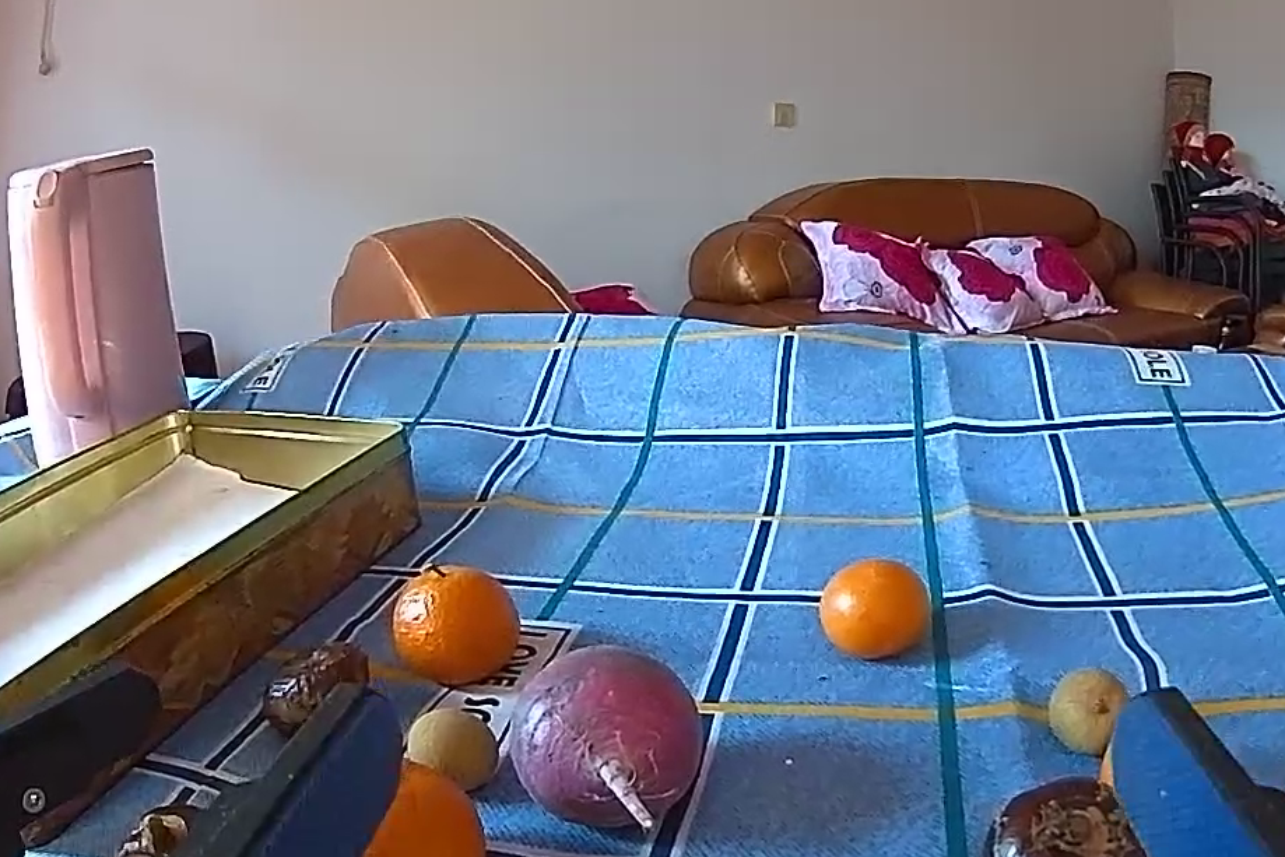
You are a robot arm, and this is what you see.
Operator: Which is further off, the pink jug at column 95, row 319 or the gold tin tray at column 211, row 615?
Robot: pink jug
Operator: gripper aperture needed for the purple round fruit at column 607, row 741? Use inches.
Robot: 1.9
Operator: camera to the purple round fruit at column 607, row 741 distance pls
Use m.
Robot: 0.205
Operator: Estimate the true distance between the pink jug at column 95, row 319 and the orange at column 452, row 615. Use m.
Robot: 0.412
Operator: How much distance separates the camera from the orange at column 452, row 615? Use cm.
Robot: 27.7
